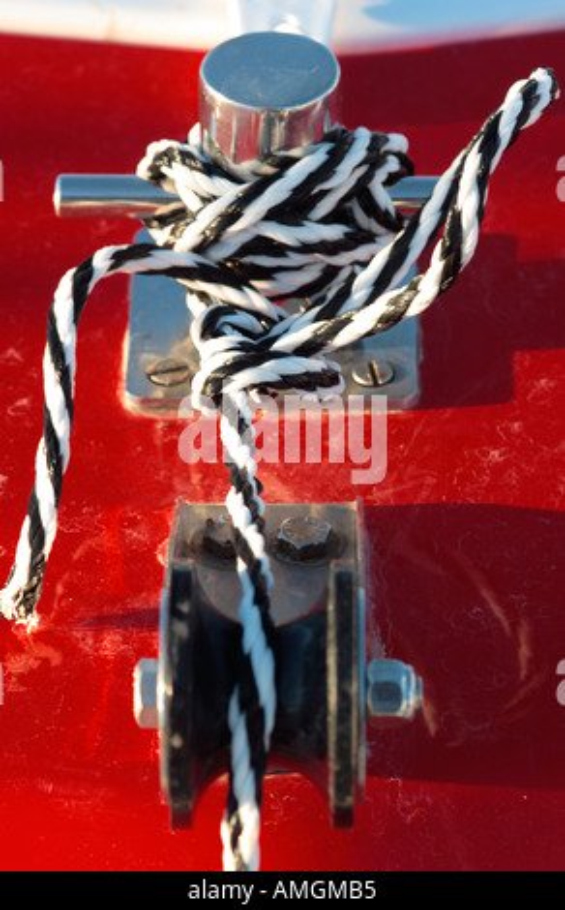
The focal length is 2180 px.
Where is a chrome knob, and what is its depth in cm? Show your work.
Position in the image: (266, 95)
Opposite edges: (202, 124), (337, 62)
Apparent span = sqrt((337 - 202)^2 + (124 - 62)^2) = 149 px
Physical span ≈ 4.5 cm
Distance = focal length * physical span / apparent span = 2180 * 4.5 / 149 = 65.8 cm
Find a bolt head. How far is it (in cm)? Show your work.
Position in the image: (146, 694)
Opposite edges: (146, 659), (146, 728)
Apparent span = 728 - 659 = 69 px
Physical span ≈ 1.9 cm
Distance = focal length * physical span / apparent span = 2180 * 1.9 / 69 = 60.0 cm
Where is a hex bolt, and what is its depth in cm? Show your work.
Position in the image: (391, 692)
Opposite edges: (391, 659), (391, 721)
Apparent span = 721 - 659 = 62 px
Physical span ≈ 1.7 cm
Distance = focal length * physical span / apparent span = 2180 * 1.7 / 62 = 59.8 cm
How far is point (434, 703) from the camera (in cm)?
65.8
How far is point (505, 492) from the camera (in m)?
0.709
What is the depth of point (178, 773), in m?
0.571
